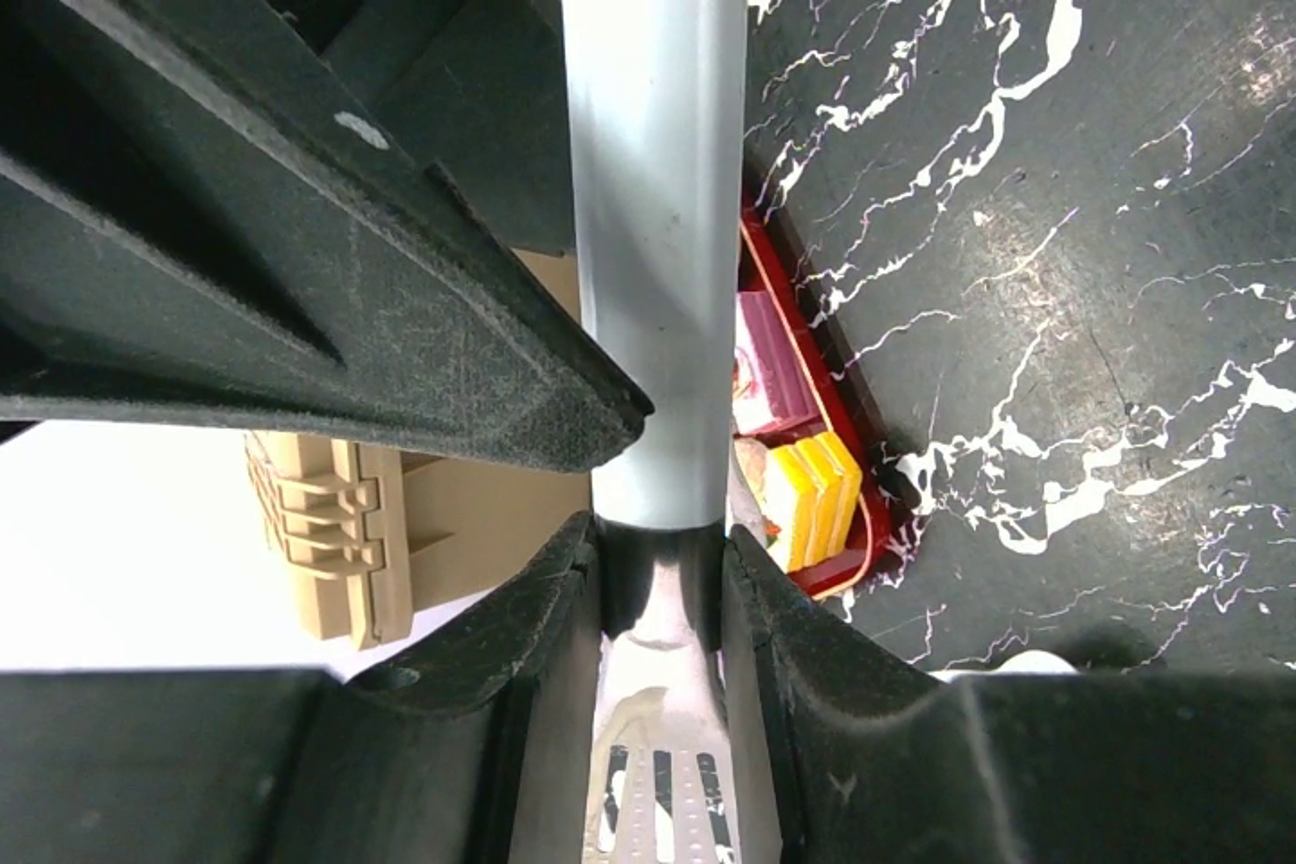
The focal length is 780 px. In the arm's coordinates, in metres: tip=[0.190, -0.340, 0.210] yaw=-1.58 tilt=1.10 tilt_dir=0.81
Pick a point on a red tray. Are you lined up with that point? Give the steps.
Red tray: at (837, 567)
Going straight down, the gripper lands at: (1147, 419)
Gap right in the image ≈ -0.127 m
Gap up in the image ≈ -0.093 m
Image right, in the arm's axes = (cos(yaw), sin(yaw)) = (cos(-1.58), sin(-1.58)) = (-0.009, -1.000)
Image up, in the arm's axes = (-sin(yaw), cos(yaw)) = (1.000, -0.009)
Move = gap right * image right + gap up * image up = -0.127 * (-0.009, -1.000) + (-0.093) * (1.000, -0.009) = (-0.092, 0.128) m
Goal = tip + move = (0.190, -0.340) + (-0.092, 0.128) = (0.098, -0.212) m
Length of the move = sqrt((-0.092)^2 + 0.128^2) = 0.158 m
Lined up (within 0.02 m)? 0.158 >= 0.02, so no
